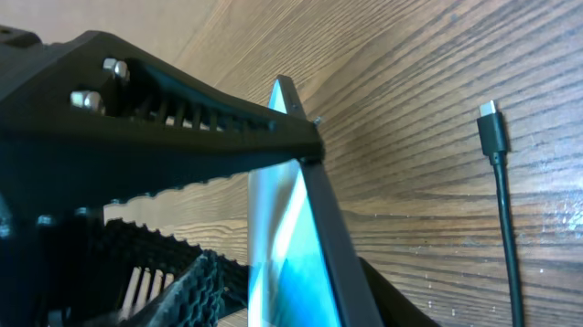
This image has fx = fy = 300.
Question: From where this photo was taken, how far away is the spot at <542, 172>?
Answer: 13.9 centimeters

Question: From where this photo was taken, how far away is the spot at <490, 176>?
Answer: 15.5 centimeters

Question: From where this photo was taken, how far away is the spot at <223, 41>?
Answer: 46.1 centimeters

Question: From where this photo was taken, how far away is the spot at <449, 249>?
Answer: 16.7 centimeters

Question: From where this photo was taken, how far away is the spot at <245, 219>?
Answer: 34.2 centimeters

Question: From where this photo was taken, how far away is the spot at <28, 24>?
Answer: 52.3 centimeters

